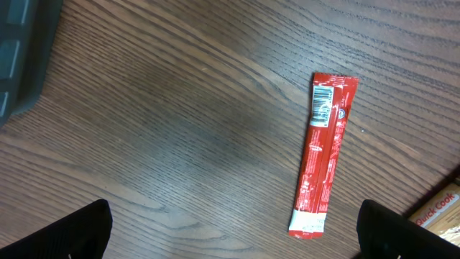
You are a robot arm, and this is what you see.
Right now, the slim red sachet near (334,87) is 14.2 cm from the gripper tips.
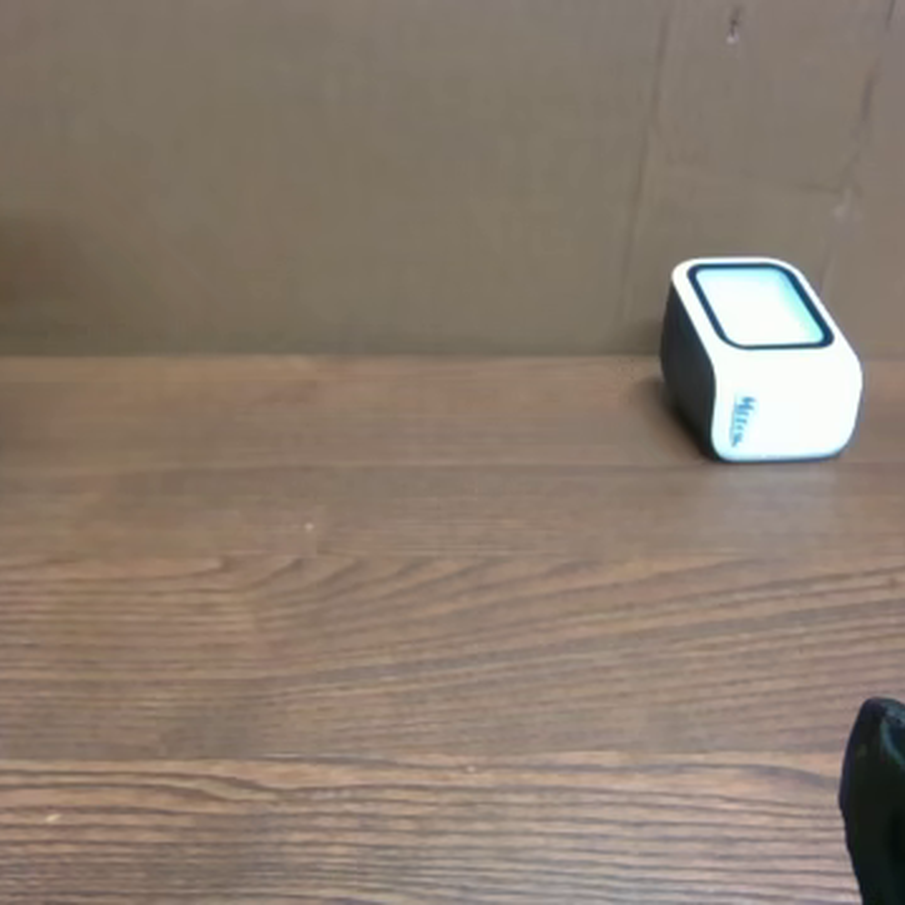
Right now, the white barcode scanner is 42.2 cm from the gripper tips.
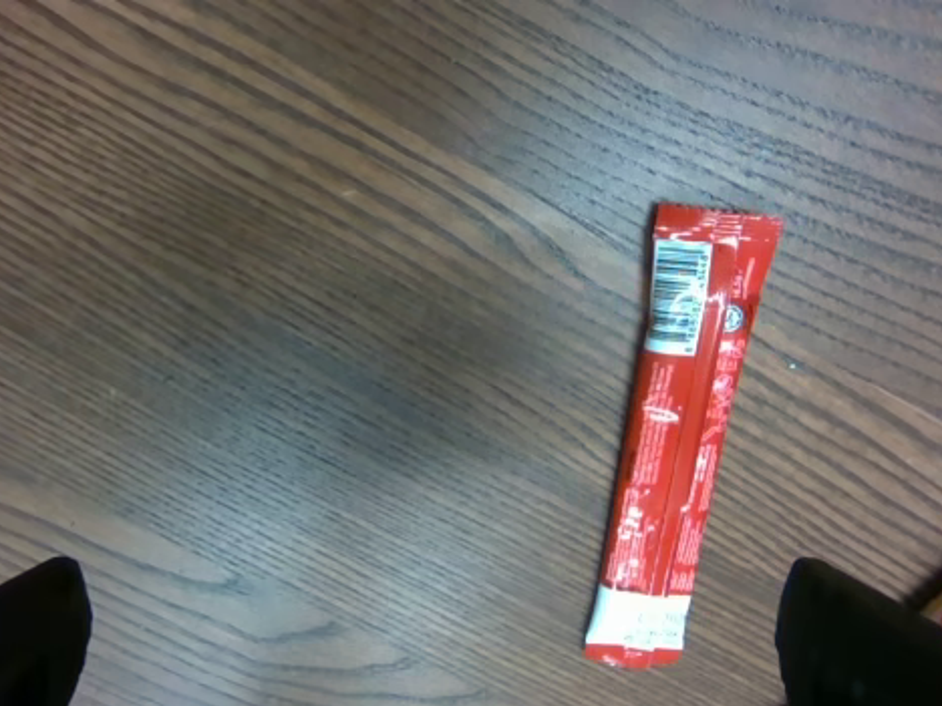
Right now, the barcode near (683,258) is 13.6 cm from the gripper tips.
